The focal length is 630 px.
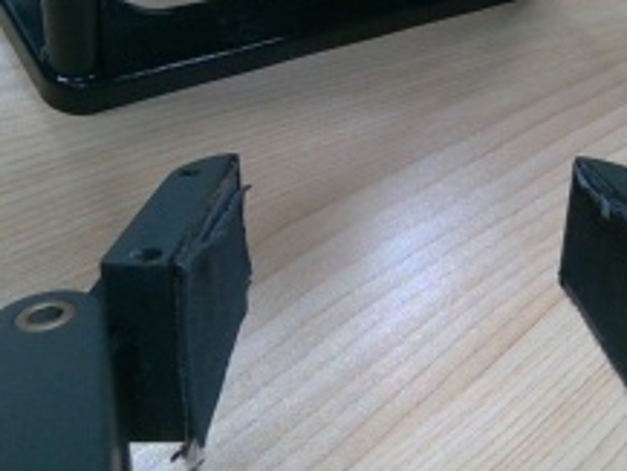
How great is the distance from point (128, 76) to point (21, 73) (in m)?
0.035

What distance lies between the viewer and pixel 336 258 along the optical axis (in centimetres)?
20.7

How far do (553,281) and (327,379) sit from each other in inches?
3.82

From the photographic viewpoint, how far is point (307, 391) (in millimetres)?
182

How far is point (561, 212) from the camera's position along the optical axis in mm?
246

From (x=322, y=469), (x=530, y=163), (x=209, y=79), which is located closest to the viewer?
(x=322, y=469)

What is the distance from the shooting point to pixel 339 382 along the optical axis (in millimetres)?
185

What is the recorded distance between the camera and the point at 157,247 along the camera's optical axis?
0.081 m

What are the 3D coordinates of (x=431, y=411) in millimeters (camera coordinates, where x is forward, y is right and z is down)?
(188, 36, 53)

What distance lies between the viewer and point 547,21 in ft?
1.035

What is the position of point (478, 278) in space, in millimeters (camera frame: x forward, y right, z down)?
(218, 58, 15)

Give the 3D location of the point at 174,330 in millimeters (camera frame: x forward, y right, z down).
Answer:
(80, -17, 12)

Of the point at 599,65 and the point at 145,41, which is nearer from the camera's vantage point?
the point at 145,41

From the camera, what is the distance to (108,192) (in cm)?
19.9

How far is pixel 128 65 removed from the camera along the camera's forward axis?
212 millimetres

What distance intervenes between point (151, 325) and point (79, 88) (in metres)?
0.146

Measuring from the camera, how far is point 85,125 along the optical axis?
0.686ft

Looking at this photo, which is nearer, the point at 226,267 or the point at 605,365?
the point at 226,267

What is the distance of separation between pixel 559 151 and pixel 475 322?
10.1 cm

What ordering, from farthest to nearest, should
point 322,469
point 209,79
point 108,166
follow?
point 209,79 → point 108,166 → point 322,469

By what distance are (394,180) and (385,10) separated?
3.31 inches

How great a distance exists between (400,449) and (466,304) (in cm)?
5.6

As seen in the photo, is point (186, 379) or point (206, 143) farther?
point (206, 143)
